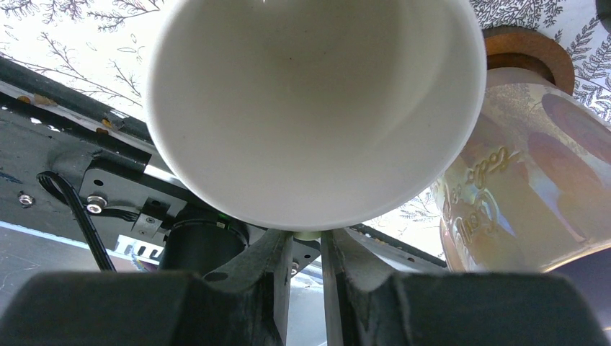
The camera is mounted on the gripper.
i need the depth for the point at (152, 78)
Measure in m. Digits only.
0.066
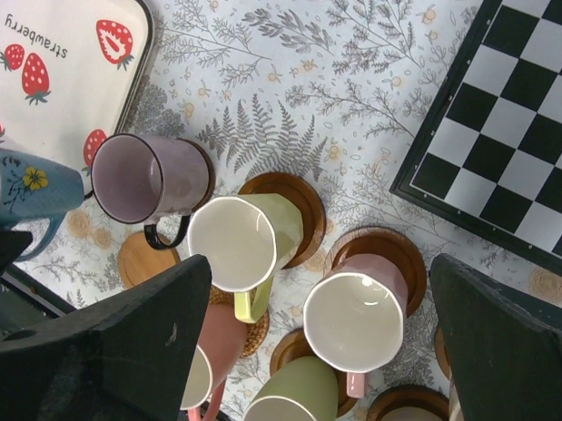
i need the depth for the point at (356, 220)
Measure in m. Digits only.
0.419
